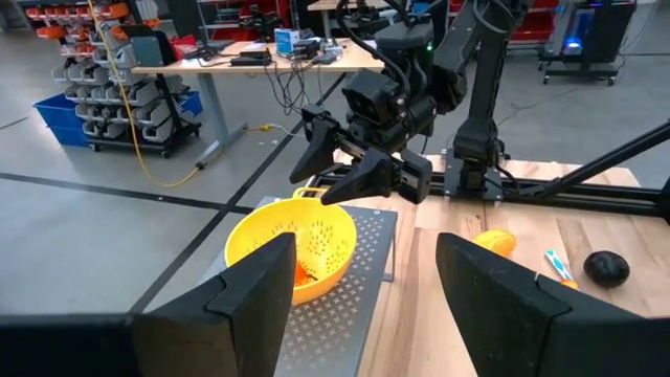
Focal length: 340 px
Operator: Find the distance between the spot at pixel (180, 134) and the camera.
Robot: It's roughly 3.03 meters from the lens.
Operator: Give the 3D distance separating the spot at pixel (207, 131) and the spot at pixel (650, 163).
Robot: About 3.49 meters apart.
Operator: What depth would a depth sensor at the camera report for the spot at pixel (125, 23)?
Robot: Roughly 2.41 meters.
